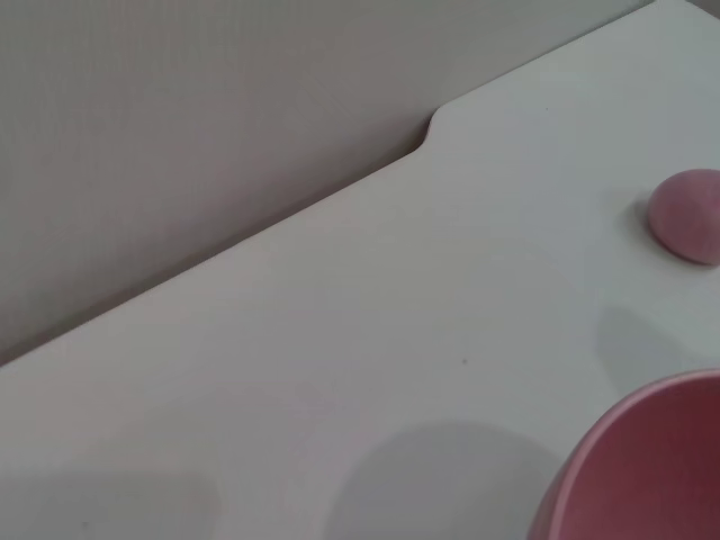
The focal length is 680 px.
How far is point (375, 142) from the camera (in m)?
0.481
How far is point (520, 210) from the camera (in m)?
0.461
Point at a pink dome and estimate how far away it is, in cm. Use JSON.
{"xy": [689, 217], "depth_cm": 44.1}
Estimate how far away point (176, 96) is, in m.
0.320
